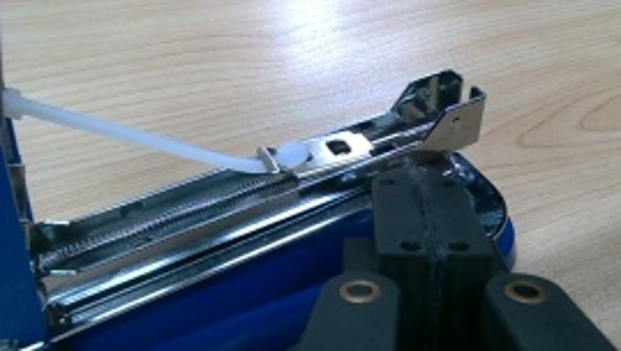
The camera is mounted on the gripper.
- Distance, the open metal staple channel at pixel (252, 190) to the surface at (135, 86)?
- Roughly 134 mm
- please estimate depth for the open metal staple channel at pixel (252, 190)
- Roughly 94 mm
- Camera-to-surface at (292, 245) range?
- Roughly 91 mm
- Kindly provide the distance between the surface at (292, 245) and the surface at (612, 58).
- Roughly 202 mm
